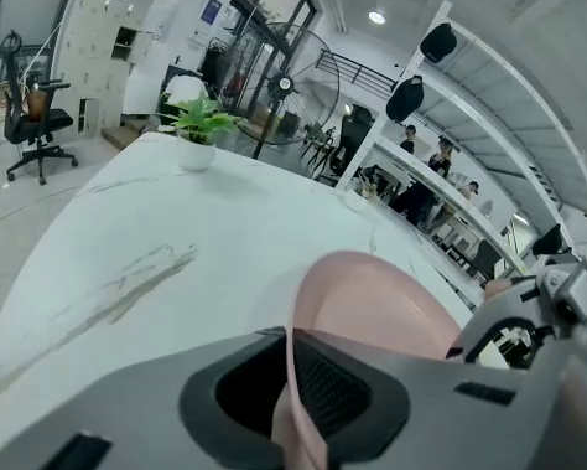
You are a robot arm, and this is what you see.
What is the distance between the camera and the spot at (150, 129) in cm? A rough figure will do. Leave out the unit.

178

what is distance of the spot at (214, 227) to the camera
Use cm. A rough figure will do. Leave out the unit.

18

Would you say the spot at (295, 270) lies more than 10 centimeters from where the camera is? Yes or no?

yes

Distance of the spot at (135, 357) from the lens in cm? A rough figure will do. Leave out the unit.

7

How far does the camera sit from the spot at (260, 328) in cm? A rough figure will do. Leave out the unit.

12

